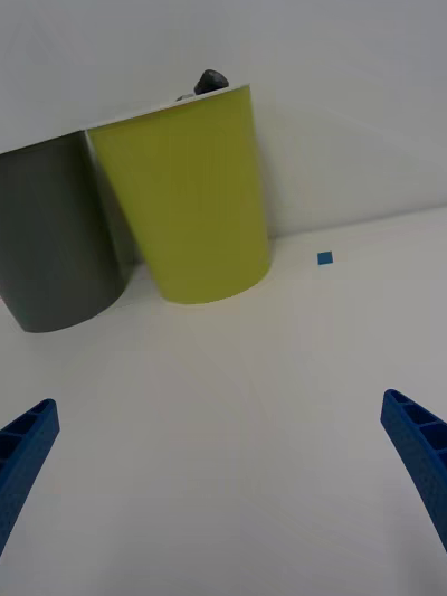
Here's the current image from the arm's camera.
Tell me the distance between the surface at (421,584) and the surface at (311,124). 21.2 inches
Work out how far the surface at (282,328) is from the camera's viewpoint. 17.8 inches
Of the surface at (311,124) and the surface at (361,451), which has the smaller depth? the surface at (361,451)
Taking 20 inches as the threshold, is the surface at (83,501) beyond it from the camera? no
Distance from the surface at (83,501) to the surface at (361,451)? 7.8 inches
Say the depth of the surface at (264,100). 23.1 inches
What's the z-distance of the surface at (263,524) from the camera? 10.5 inches
